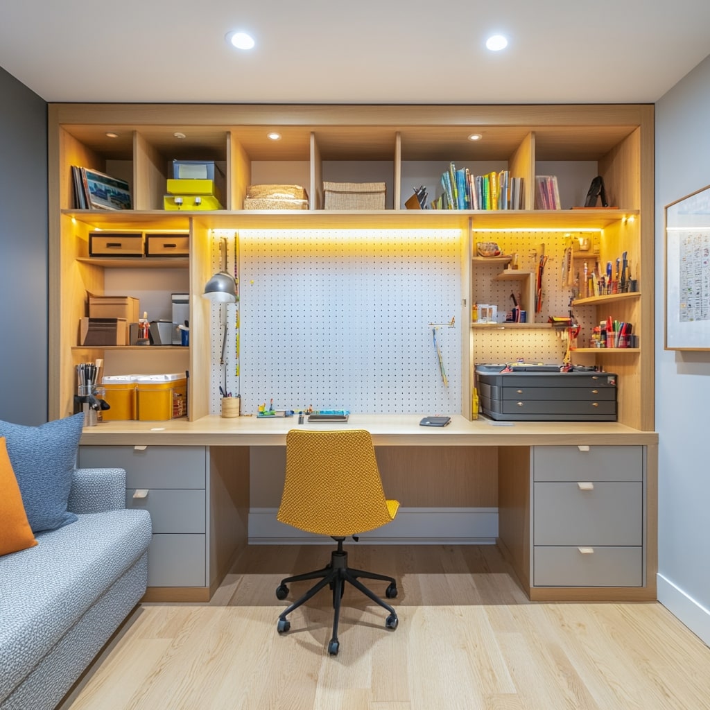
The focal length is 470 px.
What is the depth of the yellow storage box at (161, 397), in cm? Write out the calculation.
Edge pixels: (135, 396), (187, 396)
Physical size ~ 28.6 cm
Apparent size = 187 - 135 = 52 px
Distance from the camera = focal length * physical size / apparent size = 470 * 28.6 / 52 = 258.5 cm
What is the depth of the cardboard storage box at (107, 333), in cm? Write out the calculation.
Edge pixels: (79, 332), (128, 332)
Physical size ~ 27.6 cm
Apparent size = 128 - 79 = 49 px
Distance from the camera = focal length * physical size / apparent size = 470 * 27.6 / 49 = 264.7 cm
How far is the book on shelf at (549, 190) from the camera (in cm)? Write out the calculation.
Edge pixels: (548, 175), (548, 210)
Physical size ~ 19.0 cm
Apparent size = 210 - 175 = 35 px
Distance from the camera = focal length * physical size / apparent size = 470 * 19.0 / 35 = 255.1 cm
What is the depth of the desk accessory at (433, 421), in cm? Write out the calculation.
Edge pixels: (419, 421), (450, 422)
Physical size ~ 16.4 cm
Apparent size = sqrt((450 - 419)**2 + (422 - 421)**2) = 31 px
Distance from the camera = focal length * physical size / apparent size = 470 * 16.4 / 31 = 248.6 cm
